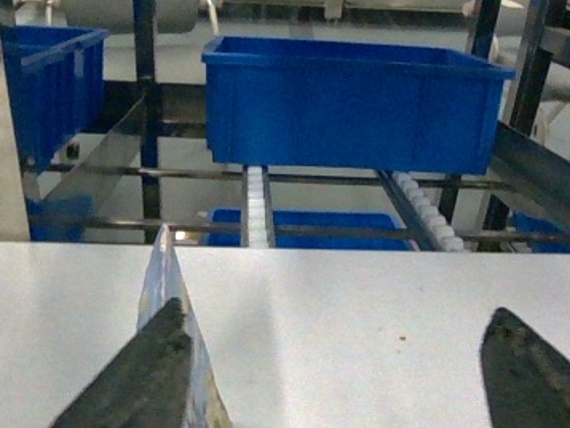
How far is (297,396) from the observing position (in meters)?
0.439

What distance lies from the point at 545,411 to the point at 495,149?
111.9cm

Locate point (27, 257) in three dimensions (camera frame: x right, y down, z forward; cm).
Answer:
(-22.0, 3.8, 54.8)

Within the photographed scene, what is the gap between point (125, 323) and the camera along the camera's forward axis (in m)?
0.491

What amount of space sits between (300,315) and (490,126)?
1.969 ft

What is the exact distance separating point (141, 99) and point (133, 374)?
1.147m

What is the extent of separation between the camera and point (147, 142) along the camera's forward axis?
1.275m

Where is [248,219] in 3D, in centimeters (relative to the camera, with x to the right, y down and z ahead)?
(-4.4, 0.7, 78.7)

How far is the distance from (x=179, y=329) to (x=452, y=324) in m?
0.449

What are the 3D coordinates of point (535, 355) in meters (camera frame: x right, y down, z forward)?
(0.034, 0.019, 0.087)

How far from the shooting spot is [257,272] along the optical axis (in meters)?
0.554

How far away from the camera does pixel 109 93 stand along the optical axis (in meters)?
1.237

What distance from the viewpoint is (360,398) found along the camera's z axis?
1.445 ft

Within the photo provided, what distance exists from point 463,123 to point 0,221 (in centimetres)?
68.7

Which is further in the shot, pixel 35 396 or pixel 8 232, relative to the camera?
pixel 8 232

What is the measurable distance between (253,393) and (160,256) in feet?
0.560

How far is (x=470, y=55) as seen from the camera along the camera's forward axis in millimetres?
1181

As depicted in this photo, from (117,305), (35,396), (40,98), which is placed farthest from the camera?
(40,98)

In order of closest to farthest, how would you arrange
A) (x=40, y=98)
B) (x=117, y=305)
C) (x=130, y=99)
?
(x=117, y=305)
(x=40, y=98)
(x=130, y=99)

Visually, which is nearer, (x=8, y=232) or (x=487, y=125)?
(x=8, y=232)

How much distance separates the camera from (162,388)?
0.086m

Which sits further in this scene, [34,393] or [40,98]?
[40,98]

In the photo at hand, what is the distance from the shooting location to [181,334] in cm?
9.6
